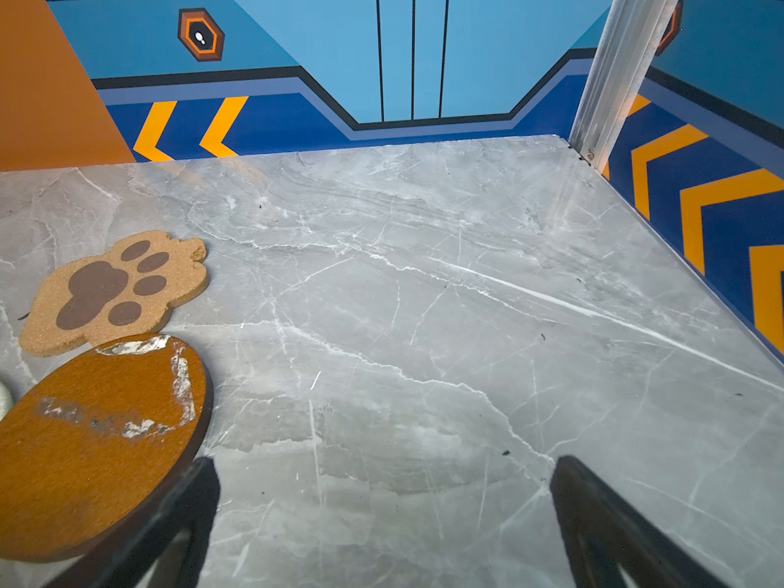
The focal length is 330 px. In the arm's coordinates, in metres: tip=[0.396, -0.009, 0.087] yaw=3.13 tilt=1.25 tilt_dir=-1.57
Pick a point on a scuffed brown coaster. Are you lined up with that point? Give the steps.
Scuffed brown coaster: at (82, 448)
Where the gripper would land if lowered straight down: (391, 531)
Offset right in the picture ≈ -0.159 m
Offset up in the picture ≈ 0.034 m
Picture right, in the arm's axes = (cos(yaw), sin(yaw)) = (cos(3.13), sin(3.13)) = (-1.000, 0.012)
Picture up, in the arm's axes = (-sin(yaw), cos(yaw)) = (-0.012, -1.000)
Move = offset right × picture right + offset up × picture up = -0.159 × (-1.000, 0.012) + 0.034 × (-0.012, -1.000) = (0.159, -0.036) m
New position = tip + move = (0.396, -0.009) + (0.159, -0.036) = (0.555, -0.045) m
Length of the move = √(0.159² + (-0.036)²) = 0.163 m
Lined up (within 0.02 m)? 0.163 ≥ 0.02, so no
